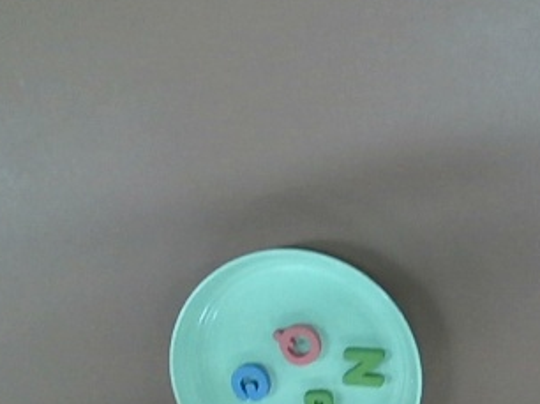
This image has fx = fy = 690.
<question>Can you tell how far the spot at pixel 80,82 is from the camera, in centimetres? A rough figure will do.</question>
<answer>56 centimetres</answer>
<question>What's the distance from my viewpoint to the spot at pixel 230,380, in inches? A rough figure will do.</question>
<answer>22 inches</answer>
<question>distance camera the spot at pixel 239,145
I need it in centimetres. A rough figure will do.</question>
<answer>53 centimetres</answer>
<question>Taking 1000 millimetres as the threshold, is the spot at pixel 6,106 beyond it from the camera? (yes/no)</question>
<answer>no</answer>
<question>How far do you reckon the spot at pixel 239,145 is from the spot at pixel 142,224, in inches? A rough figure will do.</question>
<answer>4 inches</answer>
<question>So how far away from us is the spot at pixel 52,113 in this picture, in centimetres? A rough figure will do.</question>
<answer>57 centimetres</answer>
